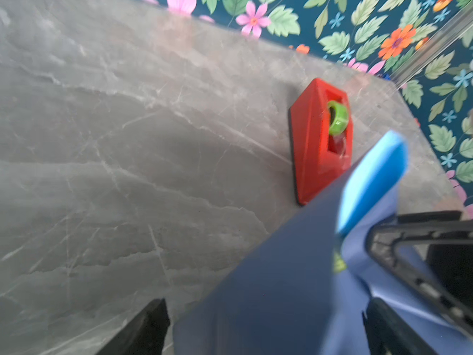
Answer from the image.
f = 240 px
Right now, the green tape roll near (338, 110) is 0.252 meters from the gripper tips.
